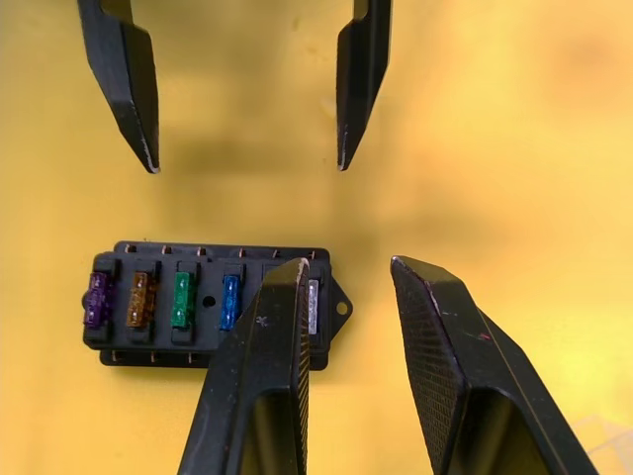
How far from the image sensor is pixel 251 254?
15.7 centimetres

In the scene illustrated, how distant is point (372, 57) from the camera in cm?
12.8

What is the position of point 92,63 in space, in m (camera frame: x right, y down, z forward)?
(-0.070, -0.054, 0.118)

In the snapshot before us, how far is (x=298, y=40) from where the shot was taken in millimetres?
197

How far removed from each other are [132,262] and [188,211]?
0.130 feet

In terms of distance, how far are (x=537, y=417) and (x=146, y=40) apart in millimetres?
151

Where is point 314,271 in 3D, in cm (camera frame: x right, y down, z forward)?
(-0.1, 1.4, 14.8)

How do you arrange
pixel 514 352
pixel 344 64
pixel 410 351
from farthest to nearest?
pixel 344 64 > pixel 410 351 > pixel 514 352

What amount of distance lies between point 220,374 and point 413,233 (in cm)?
13.4

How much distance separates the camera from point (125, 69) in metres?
0.120

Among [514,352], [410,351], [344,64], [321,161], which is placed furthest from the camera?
[321,161]

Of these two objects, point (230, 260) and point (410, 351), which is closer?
point (410, 351)

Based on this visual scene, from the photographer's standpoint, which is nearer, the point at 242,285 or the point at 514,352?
the point at 514,352

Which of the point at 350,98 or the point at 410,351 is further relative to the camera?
the point at 350,98

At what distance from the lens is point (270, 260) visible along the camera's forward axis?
151 millimetres

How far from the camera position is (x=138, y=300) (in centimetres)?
13.3

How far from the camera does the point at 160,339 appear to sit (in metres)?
0.137

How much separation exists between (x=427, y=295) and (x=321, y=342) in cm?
7.8

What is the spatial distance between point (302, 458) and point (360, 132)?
0.353 ft

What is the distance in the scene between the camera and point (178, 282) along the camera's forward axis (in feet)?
0.457

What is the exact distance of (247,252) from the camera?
6.19 inches

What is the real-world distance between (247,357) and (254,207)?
12.0cm

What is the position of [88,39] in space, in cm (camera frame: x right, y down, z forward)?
(-7.0, -6.0, 11.6)
